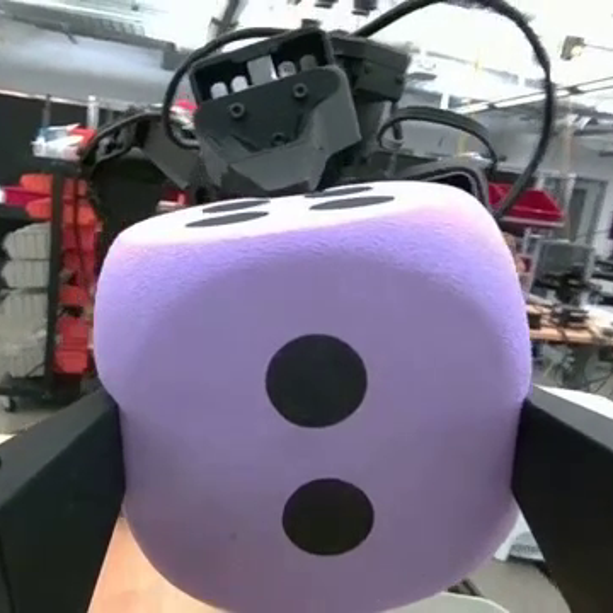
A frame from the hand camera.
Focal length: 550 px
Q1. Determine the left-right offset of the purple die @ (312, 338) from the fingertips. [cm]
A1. 0.2 cm left.

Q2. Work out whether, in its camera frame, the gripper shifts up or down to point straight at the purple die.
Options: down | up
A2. up

